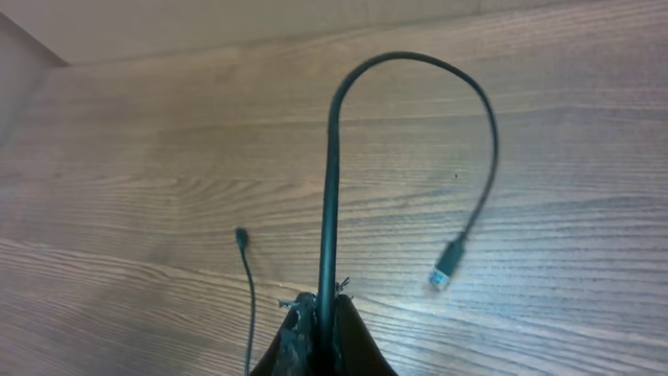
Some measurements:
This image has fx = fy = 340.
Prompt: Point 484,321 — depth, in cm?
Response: 30.1 centimeters

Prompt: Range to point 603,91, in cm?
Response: 35.2 centimeters

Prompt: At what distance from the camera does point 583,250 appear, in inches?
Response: 11.8 inches

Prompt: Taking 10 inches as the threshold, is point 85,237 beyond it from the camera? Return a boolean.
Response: true

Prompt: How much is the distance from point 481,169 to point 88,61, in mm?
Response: 789 millimeters

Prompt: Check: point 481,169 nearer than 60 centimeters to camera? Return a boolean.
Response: true

